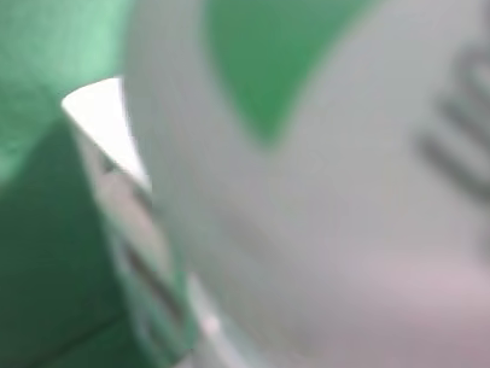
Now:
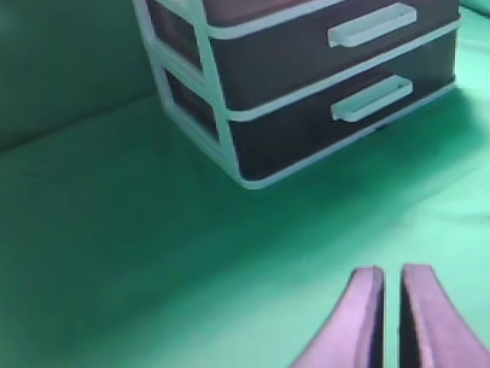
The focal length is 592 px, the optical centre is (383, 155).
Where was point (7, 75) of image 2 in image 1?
out of view
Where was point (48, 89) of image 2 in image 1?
[12, 332]
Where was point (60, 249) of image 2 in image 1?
out of view
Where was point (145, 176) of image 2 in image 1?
out of view
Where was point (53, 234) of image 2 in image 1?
out of view
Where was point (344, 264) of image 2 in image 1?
out of view
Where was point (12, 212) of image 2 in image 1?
out of view
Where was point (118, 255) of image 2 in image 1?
out of view
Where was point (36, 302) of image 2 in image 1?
out of view
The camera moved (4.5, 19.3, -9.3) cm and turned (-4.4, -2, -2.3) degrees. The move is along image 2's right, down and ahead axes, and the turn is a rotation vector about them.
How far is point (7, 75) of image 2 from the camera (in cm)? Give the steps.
In image 1: out of view, so can't triangulate
Depth ≈ 67.3 cm
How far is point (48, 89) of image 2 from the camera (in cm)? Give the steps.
In image 1: (12, 332)
Lens distortion: small
Corrected for the turn = (12, 332) rotated by (4.4, 2, 2.3) degrees = (41, 266)
Disparity in y = 266 - 89 = 177 px
Pixels from centre = 266 - 155 = 111 px
Depth = (focal length * move down - pixels from centre * move ahead) / disparity = (592 * 19.3 - 111 * (-9.3)) / 177 = (11425.6 - (-1032.3)) / 177 = 12457.9 / 177 = 70.4 cm
